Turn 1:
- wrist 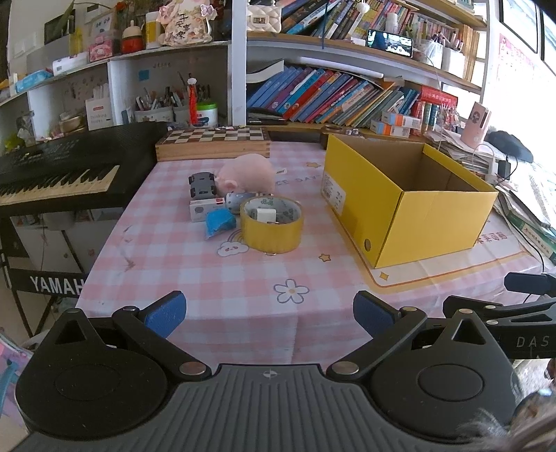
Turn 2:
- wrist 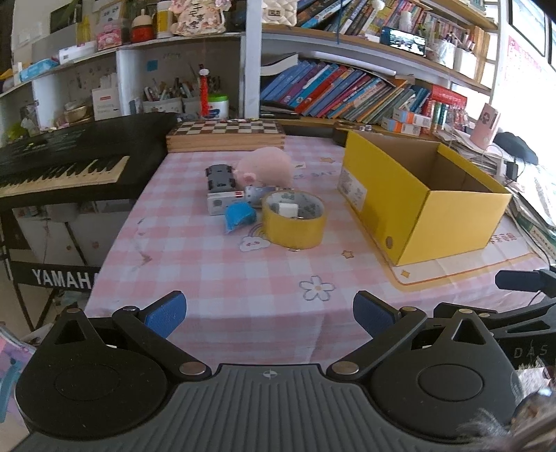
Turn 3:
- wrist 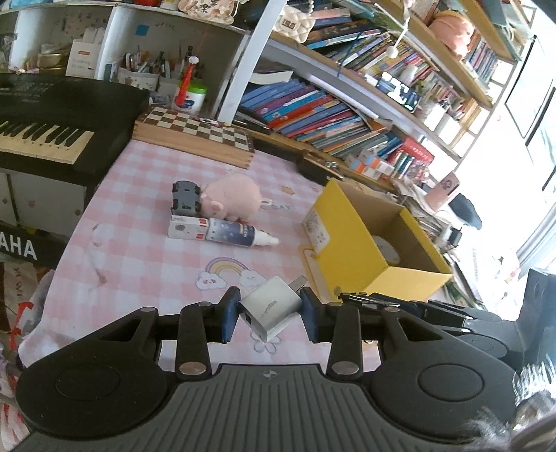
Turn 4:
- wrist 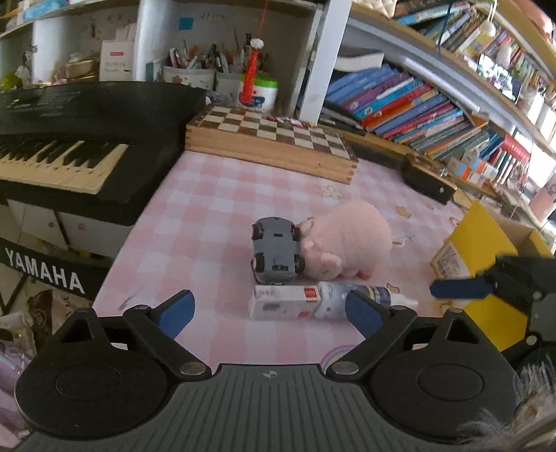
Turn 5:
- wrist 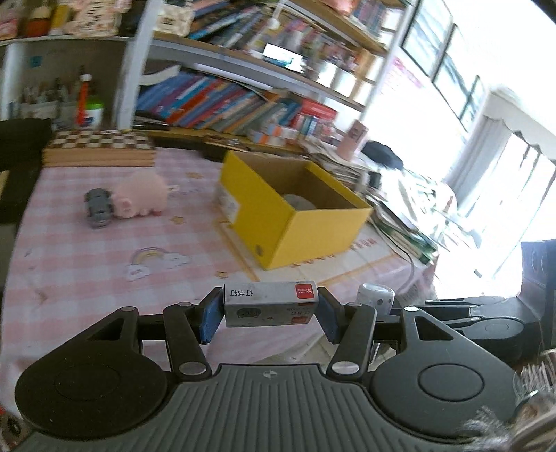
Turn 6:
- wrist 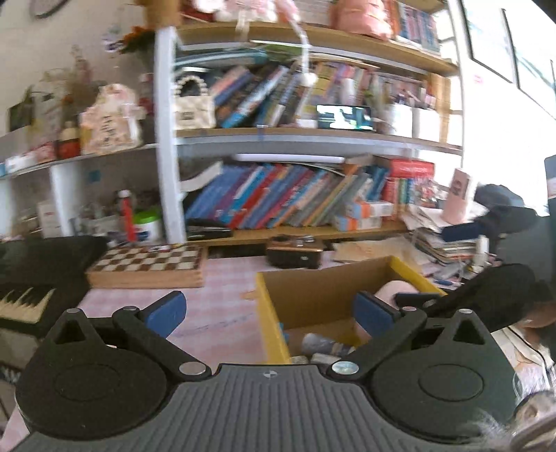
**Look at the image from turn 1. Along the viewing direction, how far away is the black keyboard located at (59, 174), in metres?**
0.520

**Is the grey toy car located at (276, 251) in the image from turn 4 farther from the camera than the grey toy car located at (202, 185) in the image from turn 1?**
No.

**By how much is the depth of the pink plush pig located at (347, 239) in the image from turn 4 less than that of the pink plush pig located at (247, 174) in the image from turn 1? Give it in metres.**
0.190

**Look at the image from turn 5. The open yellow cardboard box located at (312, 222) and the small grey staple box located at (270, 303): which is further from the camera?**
open yellow cardboard box

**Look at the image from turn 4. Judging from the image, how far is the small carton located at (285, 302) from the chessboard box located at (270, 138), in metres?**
0.273

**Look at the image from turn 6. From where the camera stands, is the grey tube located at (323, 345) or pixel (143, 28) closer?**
grey tube located at (323, 345)

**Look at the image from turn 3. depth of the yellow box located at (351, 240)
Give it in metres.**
0.392

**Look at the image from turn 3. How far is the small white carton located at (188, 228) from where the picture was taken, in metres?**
0.357

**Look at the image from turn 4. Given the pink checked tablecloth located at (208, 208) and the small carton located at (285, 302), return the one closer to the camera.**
small carton

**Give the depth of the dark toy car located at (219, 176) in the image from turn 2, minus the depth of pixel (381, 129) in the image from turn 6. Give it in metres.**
-0.232

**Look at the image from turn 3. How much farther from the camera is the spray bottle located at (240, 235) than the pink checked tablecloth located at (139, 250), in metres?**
0.069

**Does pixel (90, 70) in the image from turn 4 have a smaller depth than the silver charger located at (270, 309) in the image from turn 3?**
No.

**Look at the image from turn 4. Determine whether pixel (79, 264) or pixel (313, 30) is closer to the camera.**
pixel (313, 30)

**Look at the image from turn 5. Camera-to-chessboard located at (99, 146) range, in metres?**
0.476

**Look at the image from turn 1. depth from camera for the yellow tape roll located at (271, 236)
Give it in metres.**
0.335

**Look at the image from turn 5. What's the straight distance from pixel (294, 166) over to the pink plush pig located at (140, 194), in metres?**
0.367

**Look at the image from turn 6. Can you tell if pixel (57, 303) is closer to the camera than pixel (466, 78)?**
Yes.

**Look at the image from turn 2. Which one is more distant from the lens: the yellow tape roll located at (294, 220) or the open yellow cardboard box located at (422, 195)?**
yellow tape roll

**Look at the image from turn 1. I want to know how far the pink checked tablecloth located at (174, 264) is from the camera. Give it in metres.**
0.320

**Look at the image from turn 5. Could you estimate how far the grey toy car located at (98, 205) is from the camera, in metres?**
0.338

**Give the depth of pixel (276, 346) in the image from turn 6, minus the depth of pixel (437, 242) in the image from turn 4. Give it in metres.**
-0.123

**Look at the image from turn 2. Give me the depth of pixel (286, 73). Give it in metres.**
0.694

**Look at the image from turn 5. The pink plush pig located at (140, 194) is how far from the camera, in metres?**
0.383

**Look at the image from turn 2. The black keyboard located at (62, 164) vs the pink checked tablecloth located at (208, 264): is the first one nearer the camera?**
No.

